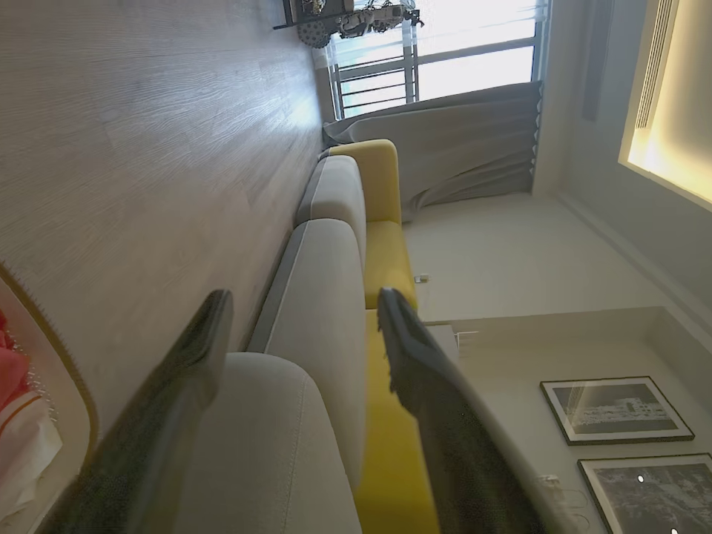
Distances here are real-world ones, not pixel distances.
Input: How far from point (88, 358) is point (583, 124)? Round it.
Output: 4.2 m
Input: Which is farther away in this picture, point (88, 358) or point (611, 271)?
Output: Point (611, 271)
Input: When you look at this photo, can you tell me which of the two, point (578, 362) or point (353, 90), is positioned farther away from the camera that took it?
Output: Point (353, 90)
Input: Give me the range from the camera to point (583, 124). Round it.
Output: 3.5 m
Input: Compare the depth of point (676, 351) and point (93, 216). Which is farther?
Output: Point (676, 351)
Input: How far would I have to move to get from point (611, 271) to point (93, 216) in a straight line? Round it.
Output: 3.2 m
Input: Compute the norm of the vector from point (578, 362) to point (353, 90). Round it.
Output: 3.0 m
